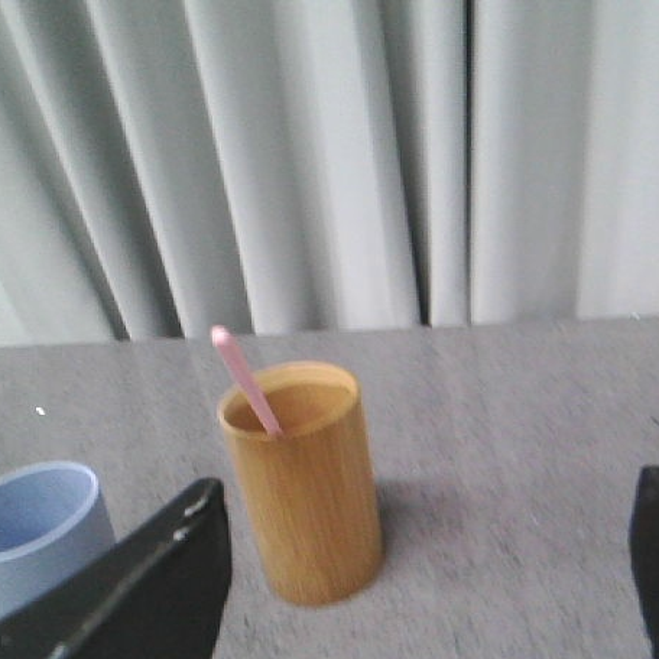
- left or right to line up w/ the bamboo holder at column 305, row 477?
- Left.
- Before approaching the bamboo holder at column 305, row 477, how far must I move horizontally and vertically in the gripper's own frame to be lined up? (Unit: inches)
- 2.9 inches left and 5.9 inches down.
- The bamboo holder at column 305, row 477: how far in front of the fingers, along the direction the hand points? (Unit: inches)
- 9.9 inches.
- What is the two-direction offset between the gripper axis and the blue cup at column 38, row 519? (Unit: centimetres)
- 24.0 centimetres left and 18.8 centimetres down.
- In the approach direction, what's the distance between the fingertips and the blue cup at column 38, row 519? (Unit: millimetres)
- 266 millimetres.
